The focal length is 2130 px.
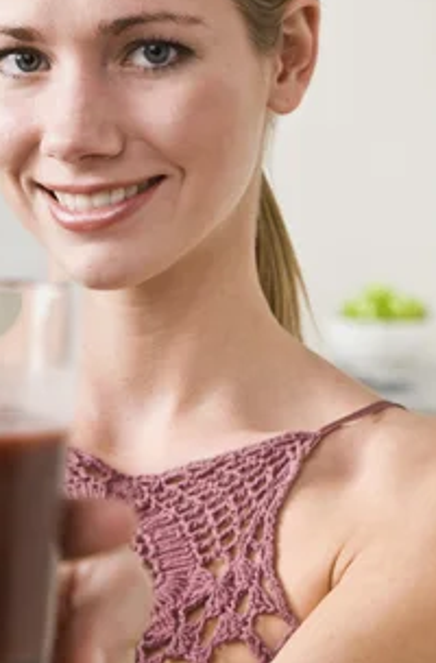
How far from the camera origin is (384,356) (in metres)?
4.79

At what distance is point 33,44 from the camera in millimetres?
1392

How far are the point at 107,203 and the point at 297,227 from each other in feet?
12.5

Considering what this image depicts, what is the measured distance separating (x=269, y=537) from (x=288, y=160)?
147 inches

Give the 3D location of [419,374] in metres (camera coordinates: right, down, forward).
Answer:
(0.46, 0.10, 4.87)

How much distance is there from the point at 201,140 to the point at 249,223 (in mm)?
198

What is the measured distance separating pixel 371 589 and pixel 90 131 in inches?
13.7

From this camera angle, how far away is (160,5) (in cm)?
140

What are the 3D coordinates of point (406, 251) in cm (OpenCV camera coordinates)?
(47, -20, 528)

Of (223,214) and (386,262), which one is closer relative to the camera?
(223,214)

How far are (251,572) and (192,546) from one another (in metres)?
0.06

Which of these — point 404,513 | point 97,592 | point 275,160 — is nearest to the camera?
point 97,592

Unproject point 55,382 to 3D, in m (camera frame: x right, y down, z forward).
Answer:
(-0.06, 0.02, 0.78)

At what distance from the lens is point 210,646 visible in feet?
4.83

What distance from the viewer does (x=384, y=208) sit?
5.25m

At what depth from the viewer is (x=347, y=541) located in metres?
1.47

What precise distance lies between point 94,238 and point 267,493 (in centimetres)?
23

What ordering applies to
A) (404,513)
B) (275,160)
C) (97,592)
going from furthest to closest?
(275,160)
(404,513)
(97,592)

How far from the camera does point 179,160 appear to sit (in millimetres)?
1426

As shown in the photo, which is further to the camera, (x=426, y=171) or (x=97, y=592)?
(x=426, y=171)

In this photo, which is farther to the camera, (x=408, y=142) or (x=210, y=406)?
(x=408, y=142)

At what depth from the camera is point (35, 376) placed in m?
0.77

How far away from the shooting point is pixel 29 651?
774 millimetres
